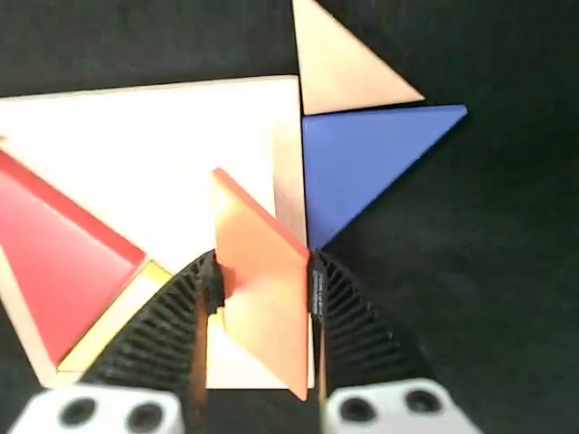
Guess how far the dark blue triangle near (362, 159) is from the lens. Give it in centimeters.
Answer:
12.6 cm
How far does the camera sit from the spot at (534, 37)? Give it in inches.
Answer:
4.6 in
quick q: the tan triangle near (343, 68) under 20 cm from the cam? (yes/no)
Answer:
yes
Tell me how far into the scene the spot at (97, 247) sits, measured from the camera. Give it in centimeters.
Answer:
15.1 cm
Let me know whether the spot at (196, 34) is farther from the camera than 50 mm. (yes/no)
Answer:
yes
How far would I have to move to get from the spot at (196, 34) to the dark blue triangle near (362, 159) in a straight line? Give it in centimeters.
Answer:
6.2 cm
